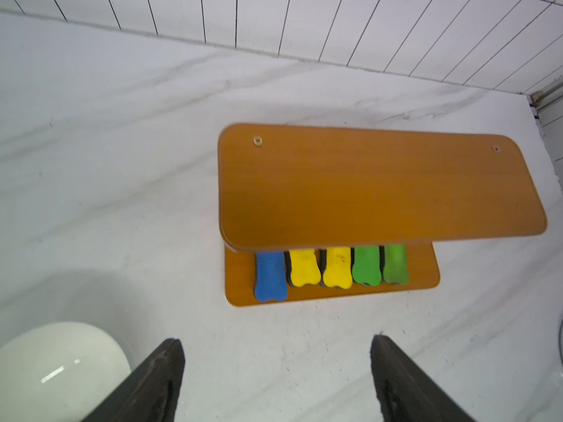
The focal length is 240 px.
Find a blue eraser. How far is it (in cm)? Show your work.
Pixel: (270, 266)
Edge pixels: (255, 277), (285, 276)
Apparent size = sqrt((285 - 255)**2 + (277 - 276)**2) = 30 px
Physical size ~ 3.3 cm
Depth = focal length * physical size / apparent size = 240 * 3.3 / 30 = 26.4 cm
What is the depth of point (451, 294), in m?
0.336
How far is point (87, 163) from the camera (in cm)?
29.9
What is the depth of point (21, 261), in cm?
25.8
